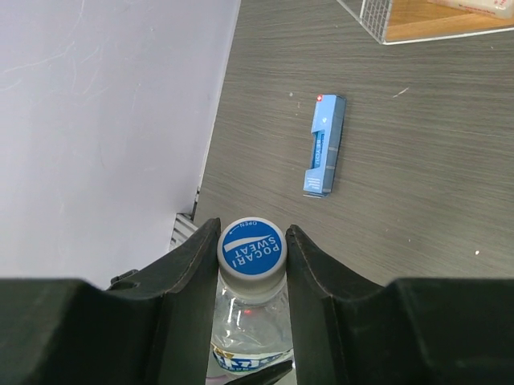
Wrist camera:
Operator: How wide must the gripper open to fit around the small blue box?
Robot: 44 mm
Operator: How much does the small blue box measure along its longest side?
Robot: 162 mm
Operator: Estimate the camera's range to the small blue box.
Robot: 508 mm
